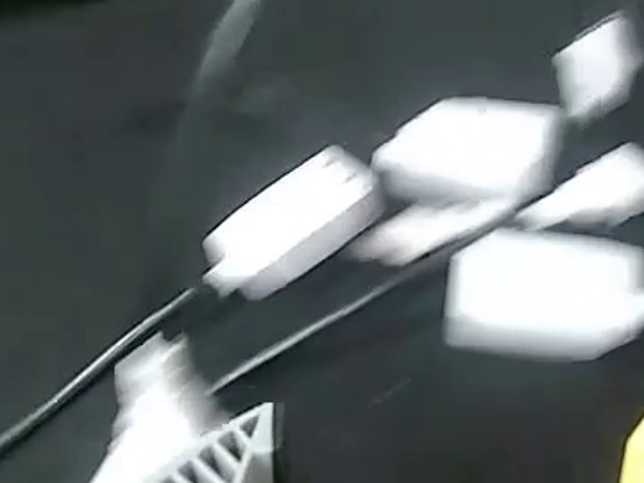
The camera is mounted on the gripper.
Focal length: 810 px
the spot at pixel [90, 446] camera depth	0.261 meters
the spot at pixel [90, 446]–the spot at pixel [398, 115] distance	0.180 meters
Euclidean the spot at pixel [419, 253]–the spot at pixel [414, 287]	0.014 meters
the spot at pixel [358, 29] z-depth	0.386 meters
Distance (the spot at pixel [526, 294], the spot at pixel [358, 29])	0.179 meters
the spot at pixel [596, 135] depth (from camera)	0.321 meters
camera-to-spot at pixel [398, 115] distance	0.344 meters
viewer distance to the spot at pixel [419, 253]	0.291 meters
